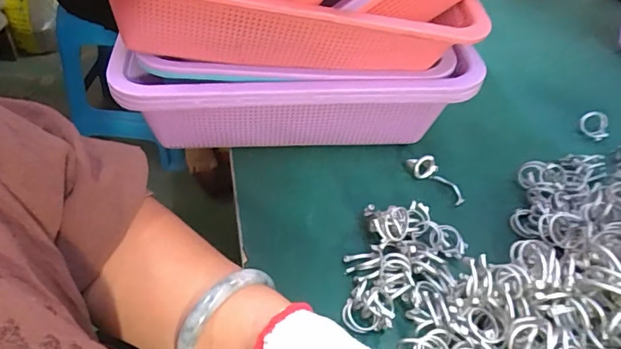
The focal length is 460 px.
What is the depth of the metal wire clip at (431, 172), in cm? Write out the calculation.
Opposite edges: (416, 158), (455, 206)
Actual span: about 5.4 cm
Span in pixels = sqrt((455 - 416)^2 + (206 - 158)^2) = 62 px
Depth = focal length * actual span / span in pixels = 460 * 5.4 / 62 = 40.1 cm
